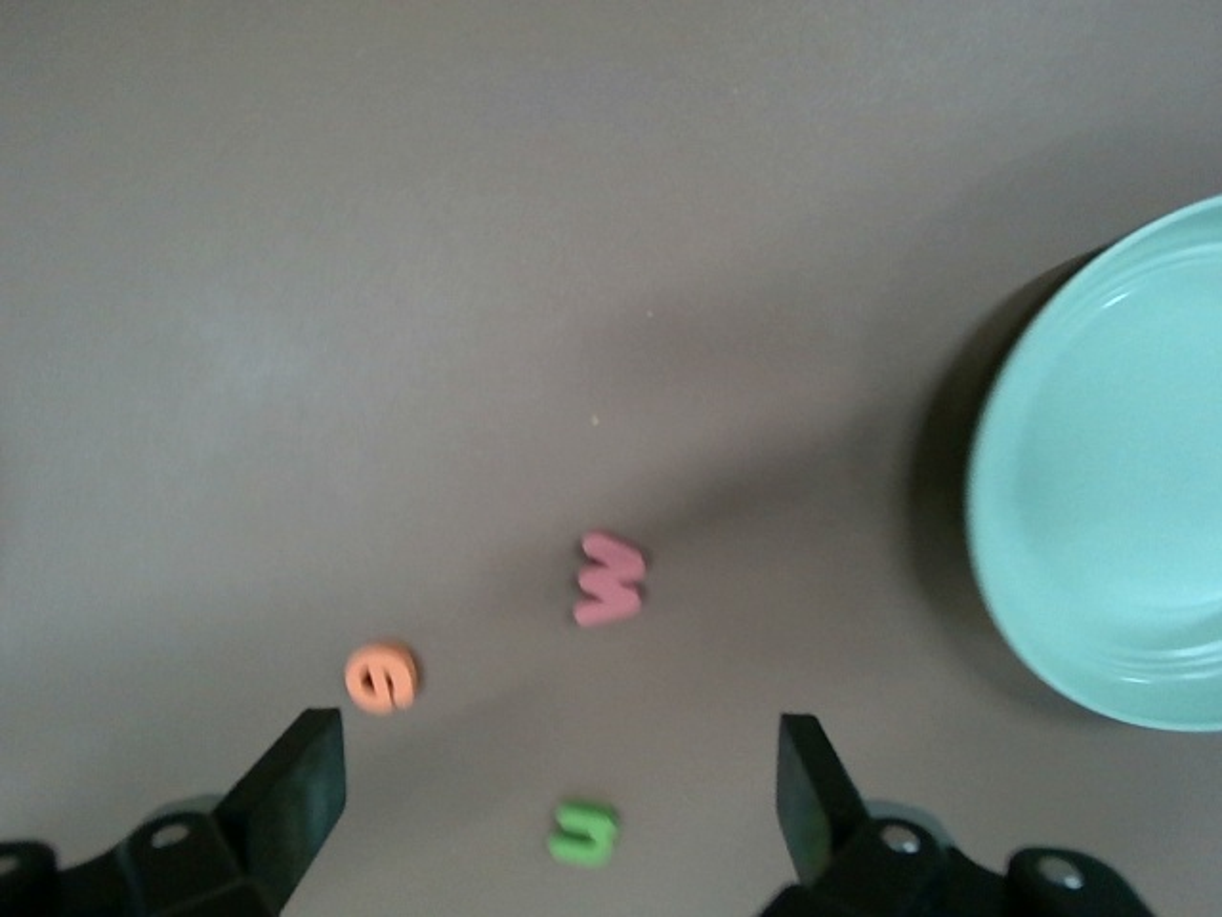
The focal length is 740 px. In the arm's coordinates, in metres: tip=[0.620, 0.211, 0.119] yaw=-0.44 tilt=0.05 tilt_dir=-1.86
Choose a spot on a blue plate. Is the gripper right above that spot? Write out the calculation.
Blue plate: at (1096, 449)
Spot straight below the gripper: (581, 567)
Offset right in the picture ≈ 0.195 m
Offset up in the picture ≈ 0.042 m
Picture right, in the arm's axes = (cos(yaw), sin(yaw)) = (cos(-0.44), sin(-0.44)) = (0.905, -0.426)
Picture up, in the arm's axes = (-sin(yaw), cos(yaw)) = (0.426, 0.905)
Move = offset right × picture right + offset up × picture up = 0.195 × (0.905, -0.426) + 0.042 × (0.426, 0.905) = (0.194, -0.045) m
Goal = tip + move = (0.620, 0.211) + (0.194, -0.045) = (0.814, 0.166) m
Distance to move = √(0.194² + (-0.045)²) = 0.199 m
Lined up (within 0.02 m)? 0.199 ≥ 0.02, so no
